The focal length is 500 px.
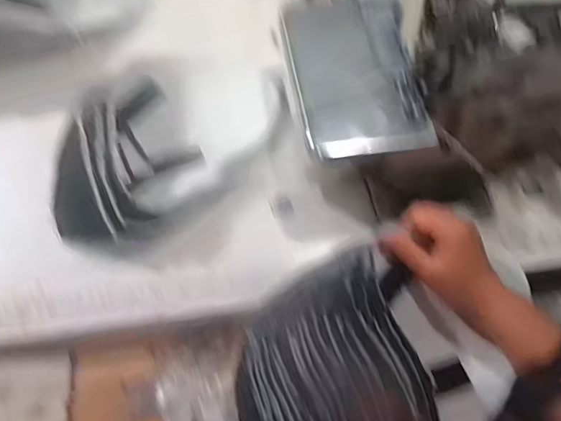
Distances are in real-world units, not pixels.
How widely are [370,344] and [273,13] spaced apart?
1.618ft

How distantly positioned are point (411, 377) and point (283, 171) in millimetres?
270

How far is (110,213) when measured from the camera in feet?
1.634

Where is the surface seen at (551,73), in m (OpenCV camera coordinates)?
(0.276, -0.139, 0.495)

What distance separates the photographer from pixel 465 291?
1.562 ft

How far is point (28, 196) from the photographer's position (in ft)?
1.812

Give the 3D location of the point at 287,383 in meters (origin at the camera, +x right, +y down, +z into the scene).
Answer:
(0.006, 0.144, 0.421)

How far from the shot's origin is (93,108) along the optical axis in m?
0.514

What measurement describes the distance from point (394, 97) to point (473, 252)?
0.569ft

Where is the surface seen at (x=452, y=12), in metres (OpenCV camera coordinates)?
(0.154, -0.176, 0.433)

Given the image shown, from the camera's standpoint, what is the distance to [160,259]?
522 millimetres

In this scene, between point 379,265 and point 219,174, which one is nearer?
point 379,265

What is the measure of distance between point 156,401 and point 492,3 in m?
0.498

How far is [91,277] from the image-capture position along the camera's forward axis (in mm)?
519

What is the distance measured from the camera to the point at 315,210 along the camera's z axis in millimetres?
562

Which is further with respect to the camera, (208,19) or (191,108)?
(208,19)

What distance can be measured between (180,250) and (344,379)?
21.8cm

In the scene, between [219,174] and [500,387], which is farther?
[219,174]

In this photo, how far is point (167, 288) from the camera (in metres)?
0.523

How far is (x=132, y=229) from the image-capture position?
19.99 inches

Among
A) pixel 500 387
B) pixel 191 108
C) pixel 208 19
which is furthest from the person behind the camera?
pixel 208 19

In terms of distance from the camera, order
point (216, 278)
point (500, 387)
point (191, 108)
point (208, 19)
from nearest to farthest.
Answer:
1. point (500, 387)
2. point (216, 278)
3. point (191, 108)
4. point (208, 19)

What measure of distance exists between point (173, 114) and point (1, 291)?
0.263m
